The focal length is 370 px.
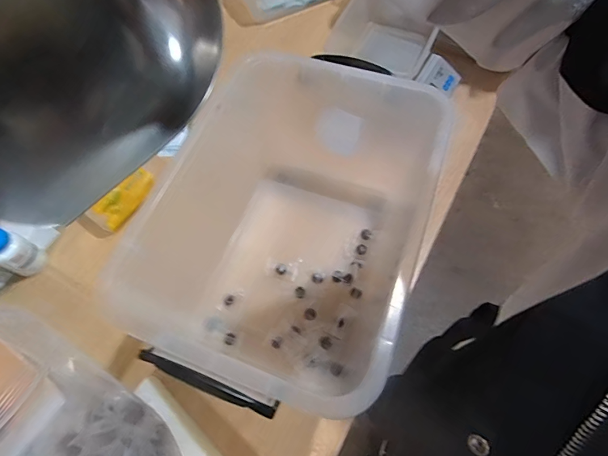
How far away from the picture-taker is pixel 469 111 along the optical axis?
81.9 cm

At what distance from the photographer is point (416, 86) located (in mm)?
511

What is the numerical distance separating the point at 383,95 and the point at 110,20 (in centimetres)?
43.2

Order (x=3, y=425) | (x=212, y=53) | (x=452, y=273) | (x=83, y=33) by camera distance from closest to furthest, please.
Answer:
(x=83, y=33) < (x=212, y=53) < (x=3, y=425) < (x=452, y=273)

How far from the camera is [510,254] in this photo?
1402 millimetres

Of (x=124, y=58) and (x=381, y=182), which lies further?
(x=381, y=182)

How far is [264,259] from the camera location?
663 millimetres

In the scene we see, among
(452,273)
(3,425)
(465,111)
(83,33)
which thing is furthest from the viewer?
(452,273)

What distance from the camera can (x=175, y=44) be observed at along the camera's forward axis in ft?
0.661

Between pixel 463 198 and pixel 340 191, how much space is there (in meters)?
0.913

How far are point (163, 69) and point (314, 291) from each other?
0.465 metres

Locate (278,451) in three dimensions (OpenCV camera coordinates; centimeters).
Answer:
(-3.9, 33.1, 54.5)

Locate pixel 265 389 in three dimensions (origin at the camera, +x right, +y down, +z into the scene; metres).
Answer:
(-0.037, 0.156, 0.355)

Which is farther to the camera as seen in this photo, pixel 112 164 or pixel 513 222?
pixel 513 222

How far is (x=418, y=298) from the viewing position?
1333 millimetres

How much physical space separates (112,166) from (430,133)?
47.9 centimetres

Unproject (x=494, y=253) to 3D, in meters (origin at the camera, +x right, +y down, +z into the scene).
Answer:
(0.702, 0.095, 1.401)

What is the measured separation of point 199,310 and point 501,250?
1210 mm

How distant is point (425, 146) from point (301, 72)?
0.736 feet

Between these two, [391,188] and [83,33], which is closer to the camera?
[83,33]

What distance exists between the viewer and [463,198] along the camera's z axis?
4.813 feet

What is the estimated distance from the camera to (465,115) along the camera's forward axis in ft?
2.722

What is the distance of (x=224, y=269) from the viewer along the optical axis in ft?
2.079
